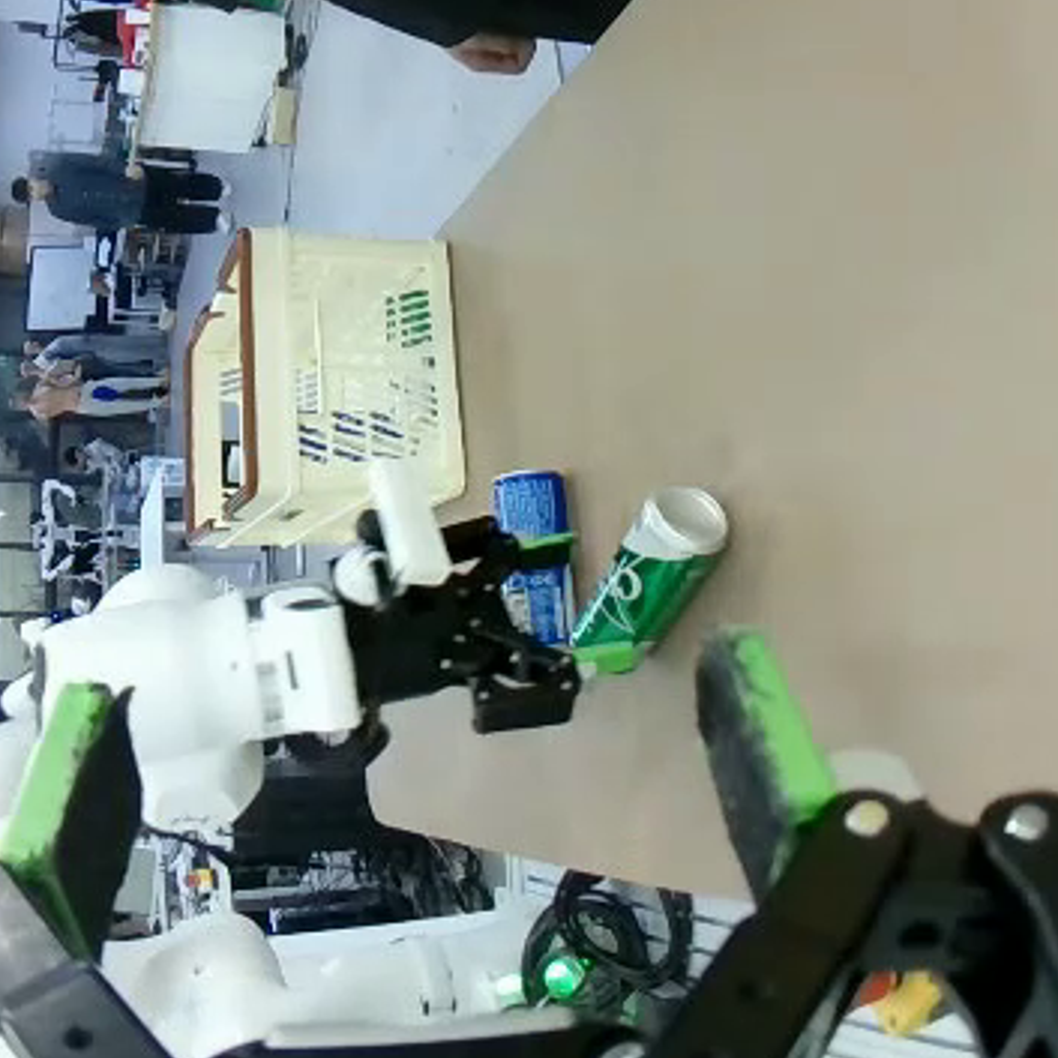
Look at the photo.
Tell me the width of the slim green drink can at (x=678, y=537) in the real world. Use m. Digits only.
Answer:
0.05
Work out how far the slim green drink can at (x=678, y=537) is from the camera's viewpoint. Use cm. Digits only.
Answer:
59
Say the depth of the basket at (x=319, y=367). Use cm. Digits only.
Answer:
96
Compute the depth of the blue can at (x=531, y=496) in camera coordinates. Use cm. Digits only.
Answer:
77
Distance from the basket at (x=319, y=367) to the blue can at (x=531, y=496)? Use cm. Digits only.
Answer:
27
